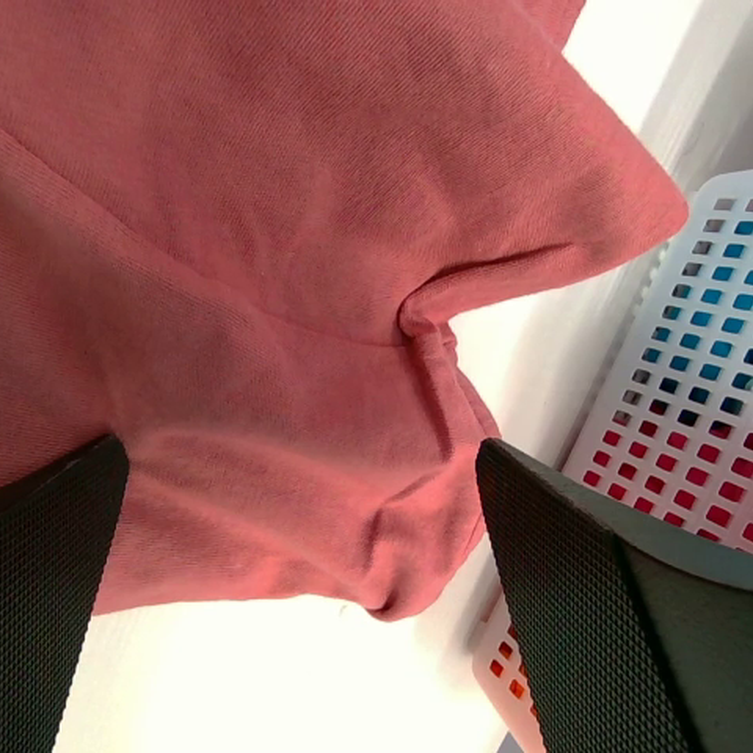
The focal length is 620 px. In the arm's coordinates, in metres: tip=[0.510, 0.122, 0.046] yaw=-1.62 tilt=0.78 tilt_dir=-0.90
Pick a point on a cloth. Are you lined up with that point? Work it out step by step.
Cloth: at (195, 228)
Going straight down, the gripper lands at: (289, 445)
Error right in the picture ≈ -0.016 m
Error up in the picture ≈ 0.053 m
Picture right, in the arm's axes = (cos(yaw), sin(yaw)) = (cos(-1.62), sin(-1.62)) = (-0.049, -0.999)
Picture up, in the arm's axes = (-sin(yaw), cos(yaw)) = (0.999, -0.049)
Move = error right · picture right + error up · picture up = -0.016 · (-0.049, -0.999) + 0.053 · (0.999, -0.049) = (0.054, 0.013) m
Goal = tip + move = (0.510, 0.122) + (0.054, 0.013) = (0.564, 0.135) m
Distance to move = √(0.054² + 0.013²) = 0.056 m
Lined up (within 0.02 m)? 0.056 ≥ 0.02, so no
